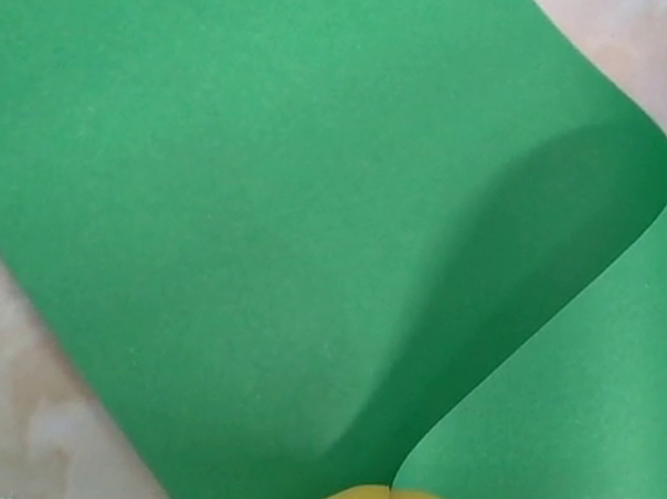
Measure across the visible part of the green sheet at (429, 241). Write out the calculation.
True size ≈ 9.6 cm
Opposite edges: (135, 447), (630, 102)
Apparent size = √((630 − 135)² + (447 − 102)²) = 603 px
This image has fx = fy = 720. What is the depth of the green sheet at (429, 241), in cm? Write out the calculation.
Depth = focal length × true size / apparent size = 720 × 9.6 / 603 = 11.5 cm
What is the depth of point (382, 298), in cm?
10.6
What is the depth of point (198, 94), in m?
0.102
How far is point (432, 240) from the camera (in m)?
0.109
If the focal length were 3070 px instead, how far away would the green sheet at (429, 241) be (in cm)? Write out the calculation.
Depth = focal length × true size / apparent size = 3070 × 9.6 / 603 = 48.9 cm
